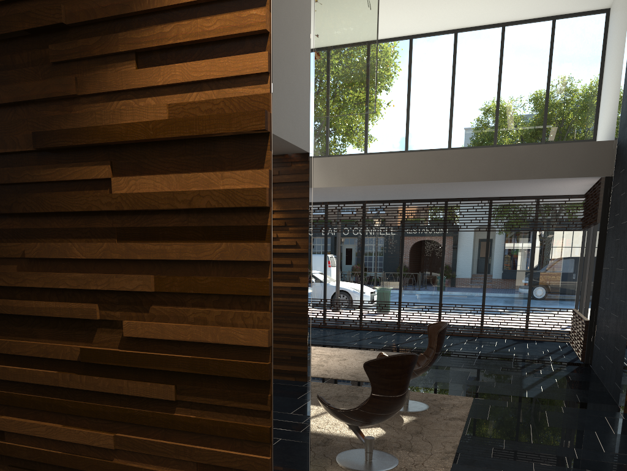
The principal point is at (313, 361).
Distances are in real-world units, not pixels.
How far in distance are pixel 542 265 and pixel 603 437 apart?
6.44m

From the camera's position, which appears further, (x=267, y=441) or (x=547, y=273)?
(x=547, y=273)

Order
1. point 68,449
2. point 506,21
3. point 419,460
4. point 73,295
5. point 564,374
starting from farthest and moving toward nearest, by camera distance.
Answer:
point 506,21
point 564,374
point 419,460
point 68,449
point 73,295

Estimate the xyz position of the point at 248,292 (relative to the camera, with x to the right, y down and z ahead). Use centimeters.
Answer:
(-18, -19, 146)

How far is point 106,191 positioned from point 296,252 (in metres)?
0.60

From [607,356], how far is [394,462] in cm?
422

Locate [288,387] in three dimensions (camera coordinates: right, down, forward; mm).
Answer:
(-76, 76, 1619)

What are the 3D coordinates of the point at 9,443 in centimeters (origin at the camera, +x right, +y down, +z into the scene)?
(-109, 29, 190)

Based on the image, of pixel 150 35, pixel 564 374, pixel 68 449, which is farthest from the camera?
pixel 564 374

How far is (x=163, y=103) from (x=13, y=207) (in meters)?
0.63

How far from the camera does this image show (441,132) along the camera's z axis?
418 inches

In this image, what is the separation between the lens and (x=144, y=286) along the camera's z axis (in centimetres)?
157

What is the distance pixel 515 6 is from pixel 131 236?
10.5m

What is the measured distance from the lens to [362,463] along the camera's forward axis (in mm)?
4054

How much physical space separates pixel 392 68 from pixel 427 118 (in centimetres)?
124

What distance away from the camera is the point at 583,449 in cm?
449

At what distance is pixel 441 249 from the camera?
11.0 m

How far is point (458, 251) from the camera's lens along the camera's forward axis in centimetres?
1090

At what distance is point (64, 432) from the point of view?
1.79 meters

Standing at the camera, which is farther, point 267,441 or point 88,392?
point 88,392

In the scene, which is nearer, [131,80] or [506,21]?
[131,80]

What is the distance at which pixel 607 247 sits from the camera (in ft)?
24.7

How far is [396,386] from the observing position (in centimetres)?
369
